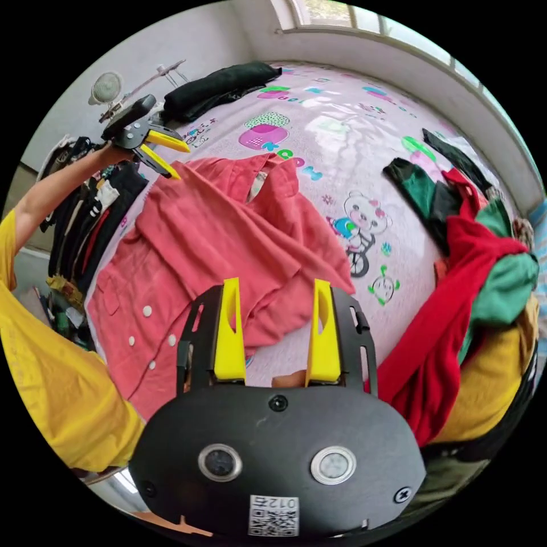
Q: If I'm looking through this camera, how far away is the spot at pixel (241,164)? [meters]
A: It's roughly 0.322 m from the lens.
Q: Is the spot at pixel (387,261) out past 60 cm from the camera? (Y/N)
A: N
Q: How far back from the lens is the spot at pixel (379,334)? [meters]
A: Maybe 0.249 m.
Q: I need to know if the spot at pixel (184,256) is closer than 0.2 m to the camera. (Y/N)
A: N
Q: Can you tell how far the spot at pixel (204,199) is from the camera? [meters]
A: Approximately 0.319 m.
